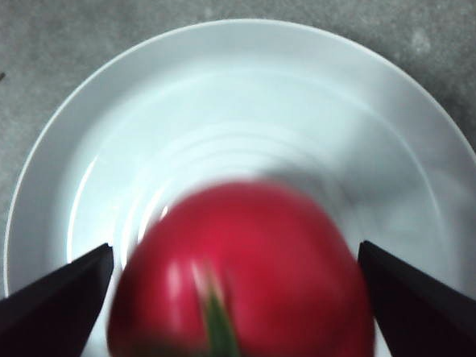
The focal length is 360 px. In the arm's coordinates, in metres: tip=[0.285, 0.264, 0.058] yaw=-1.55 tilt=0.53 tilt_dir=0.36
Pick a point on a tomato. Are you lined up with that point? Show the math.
Tomato: pixel (245, 272)
Where the gripper would land: (238, 253)
Gap right in the image ≈ 0.008 m
Gap up in the image ≈ 0.000 m
Image right, in the arm's axes = (cos(yaw), sin(yaw)) = (cos(-1.55), sin(-1.55)) = (0.021, -1.000)
Image up, in the arm's axes = (-sin(yaw), cos(yaw)) = (1.000, 0.021)
Move = gap right × image right + gap up × image up = 0.008 × (0.021, -1.000) + 0.000 × (1.000, 0.021) = (0.000, -0.008) m
Goal = tip + move = (0.285, 0.264) + (0.000, -0.008) = (0.285, 0.256) m
Distance to move = √(0.000² + (-0.008)²) = 0.008 m
Lined up (within 0.02 m)? 0.008 < 0.02, so yes
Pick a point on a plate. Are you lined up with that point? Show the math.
Plate: pixel (237, 94)
Where the gripper would land: (238, 253)
Gap right in the image ≈ -0.005 m
Gap up in the image ≈ 0.063 m
Image right, in the arm's axes = (cos(yaw), sin(yaw)) = (cos(-1.55), sin(-1.55)) = (0.021, -1.000)
Image up, in the arm's axes = (-sin(yaw), cos(yaw)) = (1.000, 0.021)
Move = gap right × image right + gap up × image up = -0.005 × (0.021, -1.000) + 0.063 × (1.000, 0.021) = (0.063, 0.006) m
Goal = tip + move = (0.285, 0.264) + (0.063, 0.006) = (0.348, 0.270) m
Distance to move = √(0.063² + 0.006²) = 0.063 m
Lined up (within 0.02 m)? 0.063 ≥ 0.02, so no
